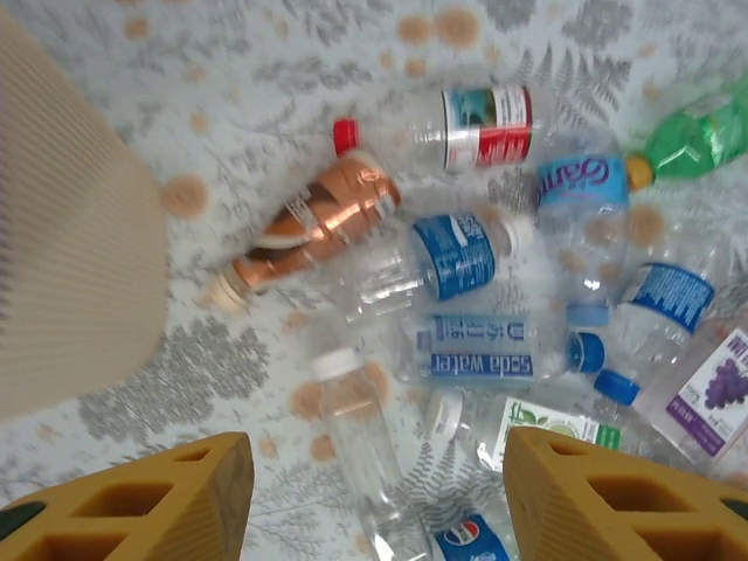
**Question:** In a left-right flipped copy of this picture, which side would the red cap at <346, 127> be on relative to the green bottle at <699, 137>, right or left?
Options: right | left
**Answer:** right

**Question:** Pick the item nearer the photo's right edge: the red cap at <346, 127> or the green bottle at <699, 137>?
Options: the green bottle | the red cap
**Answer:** the green bottle

